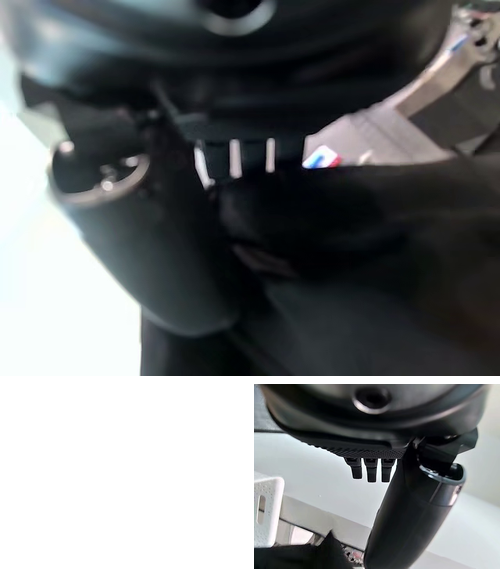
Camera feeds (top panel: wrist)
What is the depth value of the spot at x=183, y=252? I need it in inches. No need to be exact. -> Looks like 3in.
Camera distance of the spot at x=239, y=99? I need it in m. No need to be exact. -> 0.06m from the camera.
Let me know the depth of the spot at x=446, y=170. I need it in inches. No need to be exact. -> The spot at x=446, y=170 sits about 4in away.
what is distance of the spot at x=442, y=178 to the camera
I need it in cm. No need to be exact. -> The spot at x=442, y=178 sits about 9cm away.
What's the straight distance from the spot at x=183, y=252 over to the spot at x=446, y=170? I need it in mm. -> Close to 109mm.
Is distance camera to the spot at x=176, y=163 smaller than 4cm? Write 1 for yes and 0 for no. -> 0
